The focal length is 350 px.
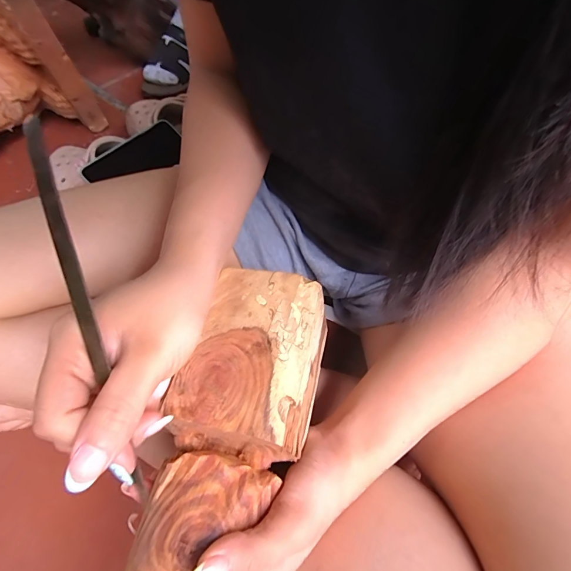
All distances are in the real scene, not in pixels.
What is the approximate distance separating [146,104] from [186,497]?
63.0cm

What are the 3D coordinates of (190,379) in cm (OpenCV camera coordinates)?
(-5.7, 5.6, 20.5)

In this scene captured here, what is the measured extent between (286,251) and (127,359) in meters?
0.224

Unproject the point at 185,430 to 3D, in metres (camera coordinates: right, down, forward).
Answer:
(-0.060, 0.087, 0.206)

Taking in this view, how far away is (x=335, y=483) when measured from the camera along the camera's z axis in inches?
8.16

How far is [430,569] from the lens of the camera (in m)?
0.190

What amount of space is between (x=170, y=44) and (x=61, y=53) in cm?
22.7

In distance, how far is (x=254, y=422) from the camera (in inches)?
7.34

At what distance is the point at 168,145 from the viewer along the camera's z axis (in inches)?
20.64

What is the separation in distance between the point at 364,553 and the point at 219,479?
3.83 inches

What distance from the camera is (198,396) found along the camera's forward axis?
0.199 meters

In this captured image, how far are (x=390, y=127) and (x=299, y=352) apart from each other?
5.60 inches

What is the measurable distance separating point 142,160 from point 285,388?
447 mm

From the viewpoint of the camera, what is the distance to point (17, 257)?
0.244m

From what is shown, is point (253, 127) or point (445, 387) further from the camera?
point (253, 127)

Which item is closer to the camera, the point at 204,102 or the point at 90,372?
the point at 90,372

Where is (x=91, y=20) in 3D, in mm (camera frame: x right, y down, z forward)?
(-494, -672, 869)

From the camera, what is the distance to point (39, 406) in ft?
0.487

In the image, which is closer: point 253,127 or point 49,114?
point 253,127

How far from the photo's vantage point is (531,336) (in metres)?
0.230

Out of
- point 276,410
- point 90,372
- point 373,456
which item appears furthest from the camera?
point 373,456

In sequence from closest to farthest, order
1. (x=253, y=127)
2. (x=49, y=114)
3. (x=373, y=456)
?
(x=373, y=456), (x=253, y=127), (x=49, y=114)

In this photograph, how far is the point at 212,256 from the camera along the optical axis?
0.223 metres
